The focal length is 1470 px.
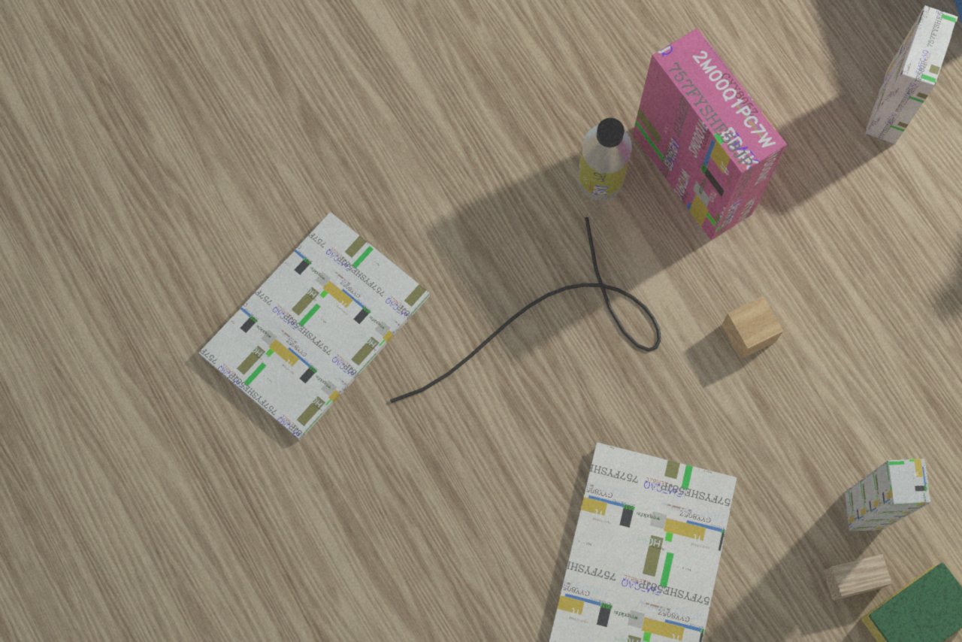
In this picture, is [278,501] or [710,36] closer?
[278,501]

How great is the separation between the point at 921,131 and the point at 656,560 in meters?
0.614

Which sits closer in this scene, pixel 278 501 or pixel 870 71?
pixel 278 501

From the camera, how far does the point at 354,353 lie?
166.9 centimetres

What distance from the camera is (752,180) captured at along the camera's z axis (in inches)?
62.30

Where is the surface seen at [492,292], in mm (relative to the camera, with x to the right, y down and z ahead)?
(14, -34, 1704)

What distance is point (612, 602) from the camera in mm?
1588

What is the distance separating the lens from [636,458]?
1.632m

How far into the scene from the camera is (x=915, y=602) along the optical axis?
156.4 cm

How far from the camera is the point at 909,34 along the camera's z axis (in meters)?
1.682

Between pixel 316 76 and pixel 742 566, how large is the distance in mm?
766

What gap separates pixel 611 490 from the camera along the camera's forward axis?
5.323 ft

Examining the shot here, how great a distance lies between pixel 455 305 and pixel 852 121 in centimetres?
53.0

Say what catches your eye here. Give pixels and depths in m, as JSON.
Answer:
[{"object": "block", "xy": [751, 327], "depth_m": 1.644}]

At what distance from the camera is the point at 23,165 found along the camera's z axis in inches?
68.84

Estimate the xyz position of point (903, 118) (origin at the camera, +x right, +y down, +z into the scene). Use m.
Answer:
(0.488, -0.234, 1.694)

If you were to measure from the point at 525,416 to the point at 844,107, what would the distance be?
54.5 centimetres
